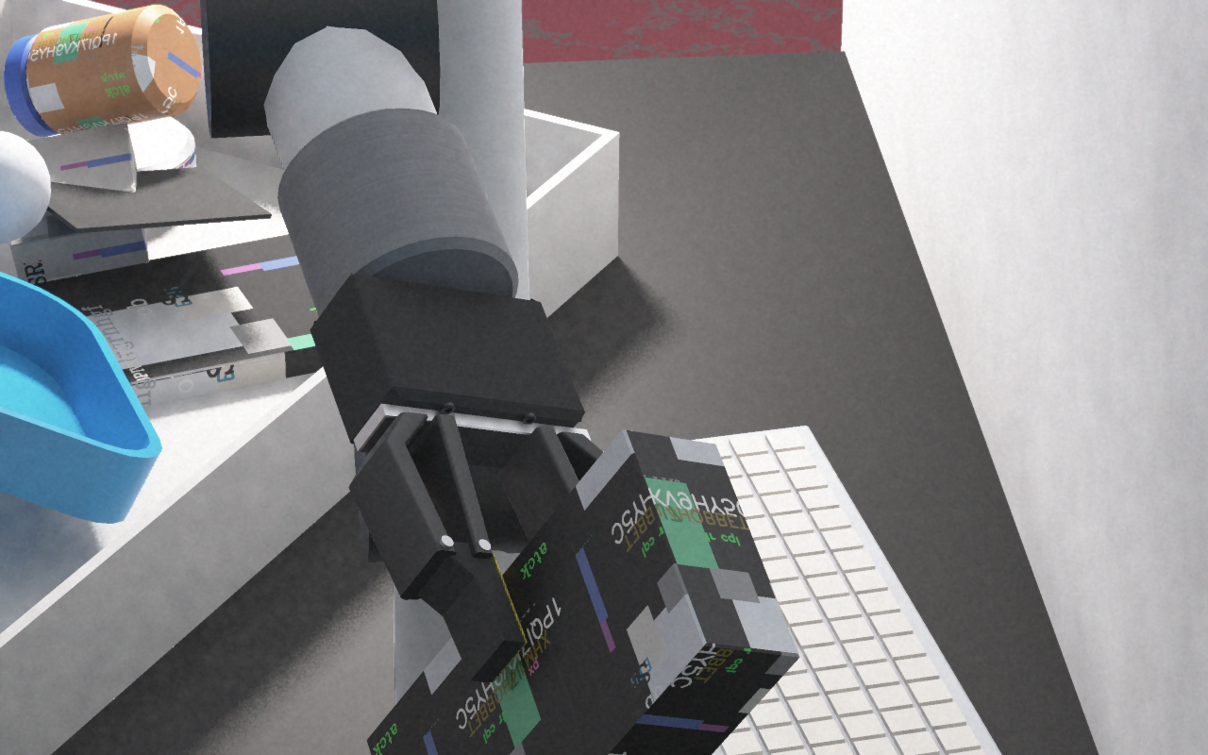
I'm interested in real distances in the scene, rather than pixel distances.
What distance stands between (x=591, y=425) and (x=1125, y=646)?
40.0 cm

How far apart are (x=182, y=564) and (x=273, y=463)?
3.16 inches

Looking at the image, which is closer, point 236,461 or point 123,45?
point 236,461

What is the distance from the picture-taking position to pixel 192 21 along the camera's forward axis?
413.6cm

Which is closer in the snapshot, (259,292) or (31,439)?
(31,439)

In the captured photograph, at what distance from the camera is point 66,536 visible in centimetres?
201.2

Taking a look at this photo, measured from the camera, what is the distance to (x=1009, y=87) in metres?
2.002

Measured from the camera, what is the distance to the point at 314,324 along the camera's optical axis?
4.718 ft

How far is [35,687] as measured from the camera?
1.833m

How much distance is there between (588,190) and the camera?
2217mm

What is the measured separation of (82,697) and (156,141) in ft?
1.678

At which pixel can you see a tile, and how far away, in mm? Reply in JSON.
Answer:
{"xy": [153, 202], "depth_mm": 2182}

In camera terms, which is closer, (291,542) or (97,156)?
(291,542)

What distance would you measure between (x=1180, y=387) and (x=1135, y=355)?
0.079 m

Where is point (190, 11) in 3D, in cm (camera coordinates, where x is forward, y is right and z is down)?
(415.6, -41.3, -36.5)

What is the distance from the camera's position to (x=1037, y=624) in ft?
6.423

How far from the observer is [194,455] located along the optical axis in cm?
207.9

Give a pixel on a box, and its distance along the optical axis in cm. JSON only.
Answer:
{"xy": [618, 623], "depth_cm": 131.5}

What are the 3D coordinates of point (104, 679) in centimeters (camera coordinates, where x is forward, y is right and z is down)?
(188.5, -22.6, 13.7)
